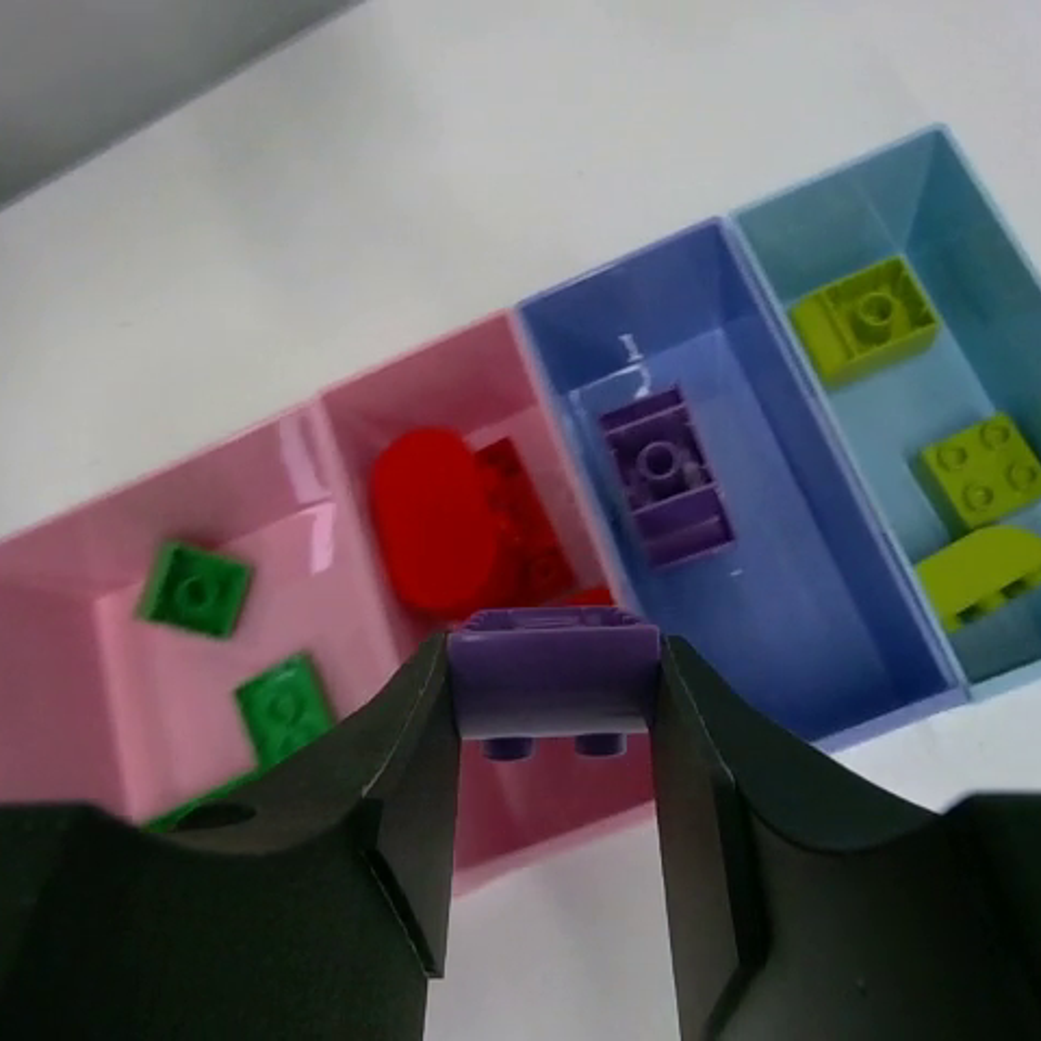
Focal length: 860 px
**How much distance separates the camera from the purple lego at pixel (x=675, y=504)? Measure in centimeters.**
28.0 centimeters

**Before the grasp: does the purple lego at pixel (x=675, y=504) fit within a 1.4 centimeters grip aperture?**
no

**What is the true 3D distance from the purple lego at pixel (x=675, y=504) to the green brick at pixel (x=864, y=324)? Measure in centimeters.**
10.0 centimeters

